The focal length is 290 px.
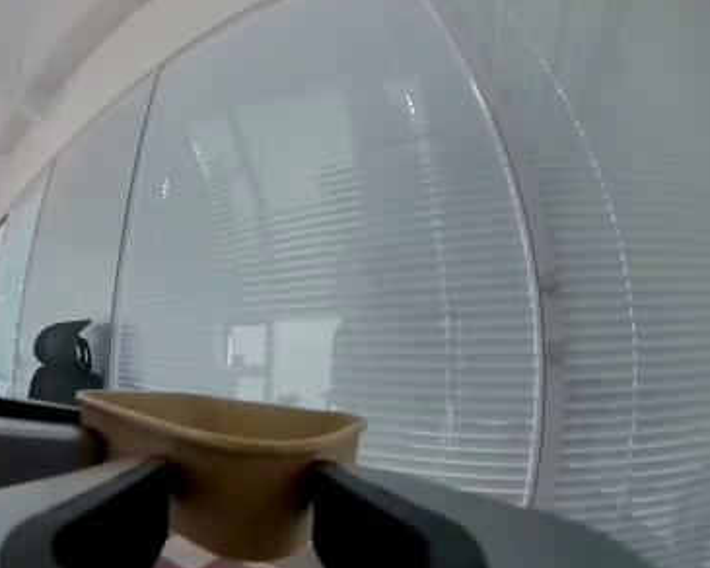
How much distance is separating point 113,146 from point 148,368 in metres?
1.055

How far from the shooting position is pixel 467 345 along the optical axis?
511 mm

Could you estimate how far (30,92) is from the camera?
136.0 centimetres

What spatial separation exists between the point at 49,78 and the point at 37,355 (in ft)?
8.866

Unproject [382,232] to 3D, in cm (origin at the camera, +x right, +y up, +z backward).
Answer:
(5.4, 10.0, -59.5)

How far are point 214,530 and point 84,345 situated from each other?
3.368 feet

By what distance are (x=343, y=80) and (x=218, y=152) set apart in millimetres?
394

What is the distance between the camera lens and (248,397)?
57.5 cm

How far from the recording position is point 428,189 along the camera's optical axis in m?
0.593

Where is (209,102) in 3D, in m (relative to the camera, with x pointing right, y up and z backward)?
(-0.441, 0.637, -0.838)

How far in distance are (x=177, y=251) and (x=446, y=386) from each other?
0.733 metres

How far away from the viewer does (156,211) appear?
2.561 ft

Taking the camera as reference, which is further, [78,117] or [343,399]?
[78,117]

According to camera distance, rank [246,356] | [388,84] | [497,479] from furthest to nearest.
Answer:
[388,84] > [246,356] > [497,479]

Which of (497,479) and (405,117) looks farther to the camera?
(405,117)

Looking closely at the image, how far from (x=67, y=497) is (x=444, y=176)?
2.162ft

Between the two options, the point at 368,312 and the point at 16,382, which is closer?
the point at 368,312

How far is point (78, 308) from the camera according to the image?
0.789m

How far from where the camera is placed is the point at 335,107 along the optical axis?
696mm

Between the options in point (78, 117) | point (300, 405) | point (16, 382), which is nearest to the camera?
point (300, 405)

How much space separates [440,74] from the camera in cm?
64.6

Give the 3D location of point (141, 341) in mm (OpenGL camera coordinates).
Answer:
(-611, -162, -685)

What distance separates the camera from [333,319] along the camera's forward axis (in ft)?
1.891
